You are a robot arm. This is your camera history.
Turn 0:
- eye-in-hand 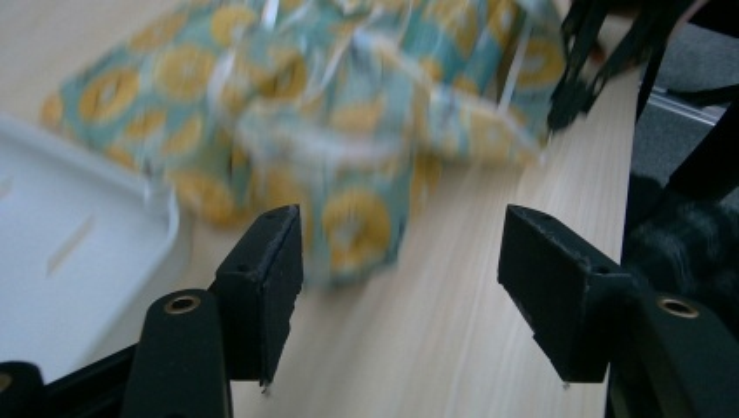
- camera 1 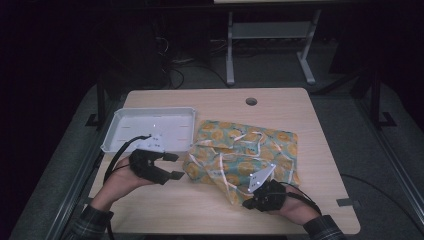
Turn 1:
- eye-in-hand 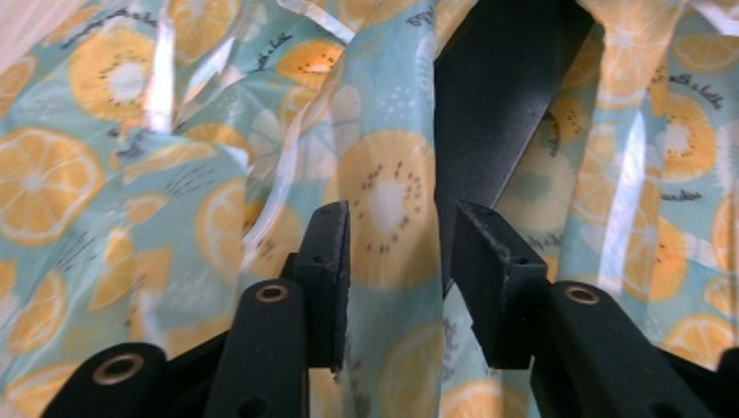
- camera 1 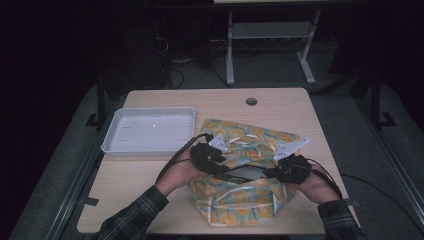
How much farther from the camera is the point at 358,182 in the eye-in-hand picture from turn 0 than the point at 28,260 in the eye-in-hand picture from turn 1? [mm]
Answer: 75 mm.
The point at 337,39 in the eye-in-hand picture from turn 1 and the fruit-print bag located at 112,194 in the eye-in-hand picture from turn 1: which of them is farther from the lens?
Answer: The point at 337,39 in the eye-in-hand picture from turn 1.
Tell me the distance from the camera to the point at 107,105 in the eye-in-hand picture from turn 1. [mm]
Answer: ~169 mm.
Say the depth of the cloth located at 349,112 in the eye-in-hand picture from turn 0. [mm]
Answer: ~234 mm.
